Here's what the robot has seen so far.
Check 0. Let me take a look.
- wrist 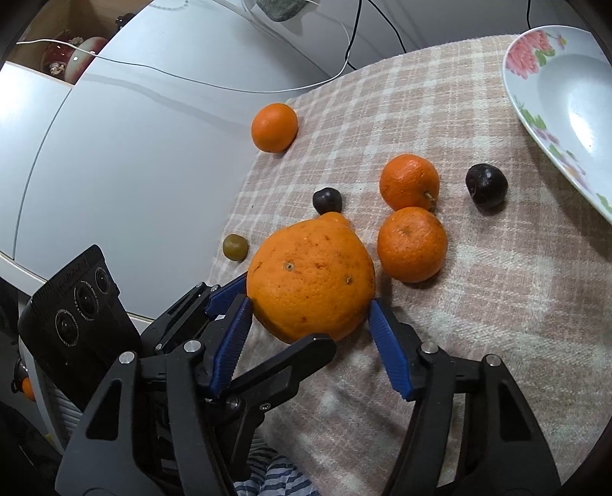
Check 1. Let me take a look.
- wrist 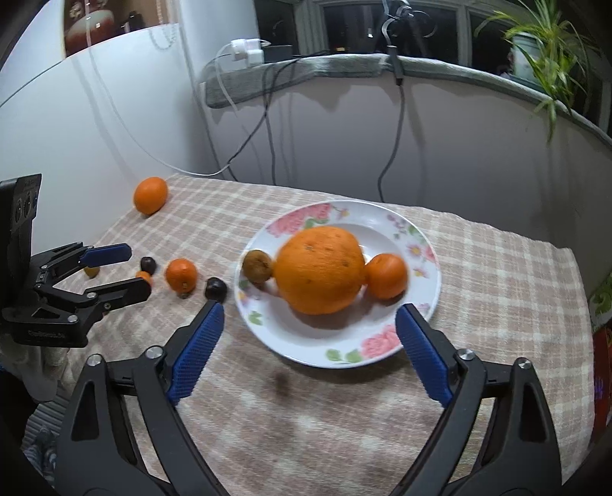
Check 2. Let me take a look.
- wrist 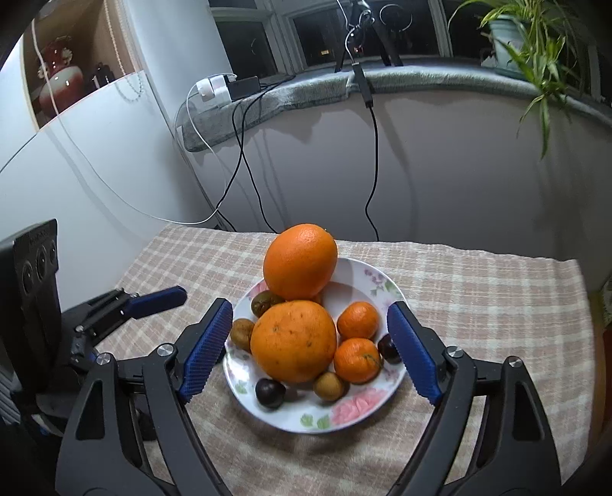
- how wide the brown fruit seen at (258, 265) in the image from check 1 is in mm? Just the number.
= 29
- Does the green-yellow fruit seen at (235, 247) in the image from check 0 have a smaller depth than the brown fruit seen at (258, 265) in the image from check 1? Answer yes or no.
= no
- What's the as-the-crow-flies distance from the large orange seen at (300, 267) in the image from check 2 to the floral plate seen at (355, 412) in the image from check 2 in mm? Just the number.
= 125
